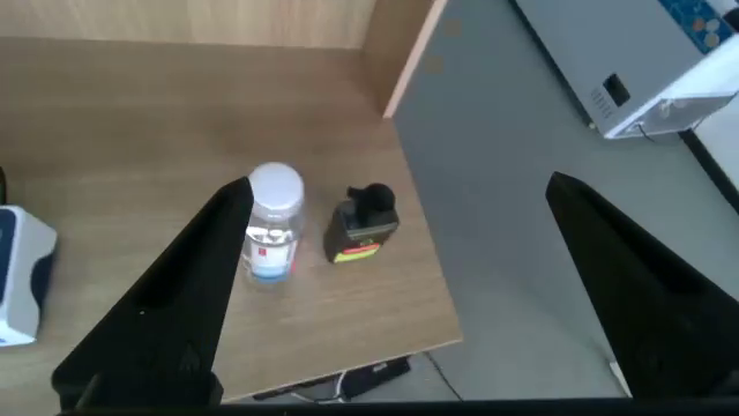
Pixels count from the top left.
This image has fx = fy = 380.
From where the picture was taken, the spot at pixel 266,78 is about 54.4 centimetres away.
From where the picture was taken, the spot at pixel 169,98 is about 48.7 centimetres away.
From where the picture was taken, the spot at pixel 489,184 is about 152.4 centimetres away.
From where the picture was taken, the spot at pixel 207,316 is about 8.9 centimetres away.
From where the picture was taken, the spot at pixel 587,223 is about 10.1 centimetres away.
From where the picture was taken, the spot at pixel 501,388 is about 120.4 centimetres away.
